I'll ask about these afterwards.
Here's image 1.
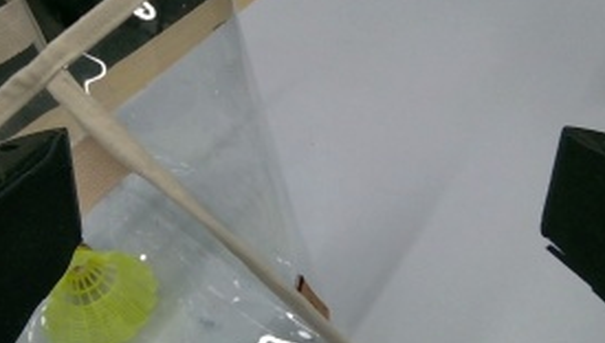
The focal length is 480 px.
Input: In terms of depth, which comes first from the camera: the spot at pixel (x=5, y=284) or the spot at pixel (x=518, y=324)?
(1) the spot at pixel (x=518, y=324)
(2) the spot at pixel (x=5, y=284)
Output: (2) the spot at pixel (x=5, y=284)
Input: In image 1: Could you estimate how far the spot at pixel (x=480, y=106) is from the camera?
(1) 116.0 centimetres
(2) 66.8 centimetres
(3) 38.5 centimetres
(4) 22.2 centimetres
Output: (3) 38.5 centimetres
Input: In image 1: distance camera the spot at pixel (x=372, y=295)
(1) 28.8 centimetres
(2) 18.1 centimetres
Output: (1) 28.8 centimetres
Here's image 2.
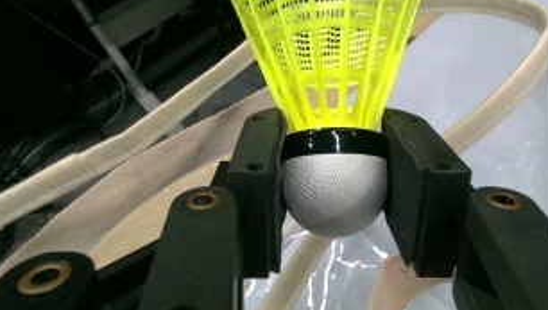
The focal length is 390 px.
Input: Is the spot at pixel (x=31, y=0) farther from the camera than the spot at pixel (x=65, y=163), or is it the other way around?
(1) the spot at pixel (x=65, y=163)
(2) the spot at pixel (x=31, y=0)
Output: (2) the spot at pixel (x=31, y=0)
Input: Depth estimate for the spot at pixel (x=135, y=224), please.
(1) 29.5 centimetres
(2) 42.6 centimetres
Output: (2) 42.6 centimetres
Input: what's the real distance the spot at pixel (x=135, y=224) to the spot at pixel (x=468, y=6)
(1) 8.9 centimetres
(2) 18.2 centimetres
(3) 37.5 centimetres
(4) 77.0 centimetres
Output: (3) 37.5 centimetres
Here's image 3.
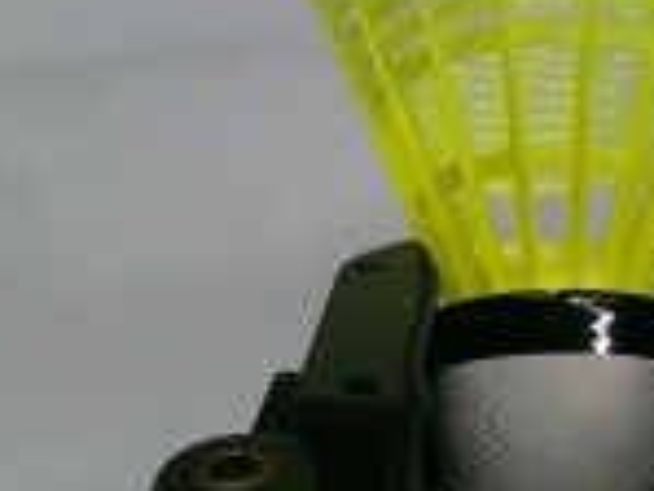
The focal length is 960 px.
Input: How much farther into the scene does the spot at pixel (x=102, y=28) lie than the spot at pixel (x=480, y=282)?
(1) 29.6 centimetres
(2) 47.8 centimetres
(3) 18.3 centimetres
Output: (3) 18.3 centimetres
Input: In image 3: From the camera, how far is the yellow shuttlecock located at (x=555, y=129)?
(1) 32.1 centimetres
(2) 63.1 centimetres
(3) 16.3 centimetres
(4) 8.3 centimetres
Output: (4) 8.3 centimetres
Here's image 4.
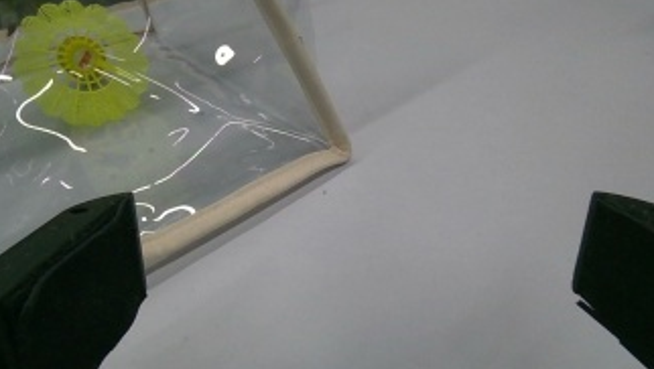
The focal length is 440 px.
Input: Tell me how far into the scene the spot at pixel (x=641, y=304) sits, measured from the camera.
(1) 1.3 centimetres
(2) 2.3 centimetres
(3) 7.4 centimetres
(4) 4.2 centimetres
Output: (3) 7.4 centimetres
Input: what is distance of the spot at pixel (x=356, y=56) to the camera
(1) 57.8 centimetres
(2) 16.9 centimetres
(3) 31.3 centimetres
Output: (3) 31.3 centimetres
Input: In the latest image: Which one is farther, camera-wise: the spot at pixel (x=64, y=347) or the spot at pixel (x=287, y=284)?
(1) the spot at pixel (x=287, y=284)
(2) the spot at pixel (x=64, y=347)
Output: (1) the spot at pixel (x=287, y=284)
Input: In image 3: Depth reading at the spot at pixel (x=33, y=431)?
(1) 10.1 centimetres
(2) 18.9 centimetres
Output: (2) 18.9 centimetres
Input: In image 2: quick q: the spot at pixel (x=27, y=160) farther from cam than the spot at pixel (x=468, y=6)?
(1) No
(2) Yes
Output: (2) Yes
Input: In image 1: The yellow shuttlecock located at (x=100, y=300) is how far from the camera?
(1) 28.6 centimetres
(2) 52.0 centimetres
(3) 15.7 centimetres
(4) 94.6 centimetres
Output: (1) 28.6 centimetres
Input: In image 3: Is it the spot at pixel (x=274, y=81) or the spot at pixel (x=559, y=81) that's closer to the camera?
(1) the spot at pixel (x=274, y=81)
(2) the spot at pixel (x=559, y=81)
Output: (2) the spot at pixel (x=559, y=81)
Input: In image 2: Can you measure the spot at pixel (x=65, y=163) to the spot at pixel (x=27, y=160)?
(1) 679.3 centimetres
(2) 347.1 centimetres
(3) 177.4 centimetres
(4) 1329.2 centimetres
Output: (3) 177.4 centimetres
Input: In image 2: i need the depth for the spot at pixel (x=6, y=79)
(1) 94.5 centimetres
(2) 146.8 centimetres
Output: (2) 146.8 centimetres
